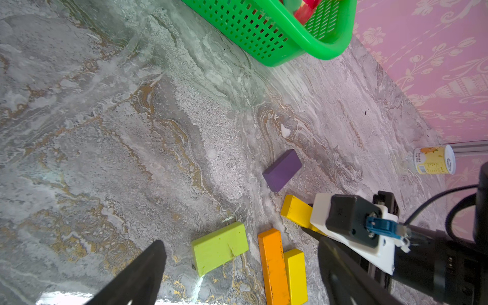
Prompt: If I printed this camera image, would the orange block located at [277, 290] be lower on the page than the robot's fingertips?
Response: Yes.

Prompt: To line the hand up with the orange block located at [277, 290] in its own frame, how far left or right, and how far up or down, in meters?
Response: 0.044 meters right / 0.155 meters down.

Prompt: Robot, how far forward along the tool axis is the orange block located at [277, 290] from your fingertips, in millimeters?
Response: 54 millimeters.

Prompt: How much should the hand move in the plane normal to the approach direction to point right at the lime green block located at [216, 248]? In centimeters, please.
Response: 2.7 centimeters left / 8.2 centimeters down.

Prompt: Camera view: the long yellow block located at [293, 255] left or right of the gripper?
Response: Right.

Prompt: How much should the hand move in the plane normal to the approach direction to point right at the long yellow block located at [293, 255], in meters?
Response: 0.071 meters right / 0.136 meters down.

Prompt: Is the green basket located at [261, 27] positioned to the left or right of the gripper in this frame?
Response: Right.

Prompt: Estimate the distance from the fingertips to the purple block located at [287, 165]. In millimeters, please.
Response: 165 millimeters.

